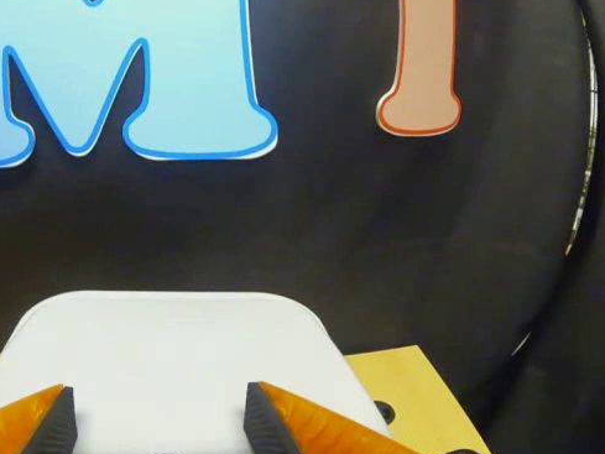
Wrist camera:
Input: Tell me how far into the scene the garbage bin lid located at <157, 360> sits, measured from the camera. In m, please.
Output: 0.195
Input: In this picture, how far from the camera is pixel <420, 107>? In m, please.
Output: 0.460
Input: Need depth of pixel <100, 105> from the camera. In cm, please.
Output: 31.0
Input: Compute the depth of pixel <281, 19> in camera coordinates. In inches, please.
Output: 13.8
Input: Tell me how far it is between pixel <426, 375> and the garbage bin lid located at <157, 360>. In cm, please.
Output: 54.6
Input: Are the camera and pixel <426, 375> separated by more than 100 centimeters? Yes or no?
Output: No
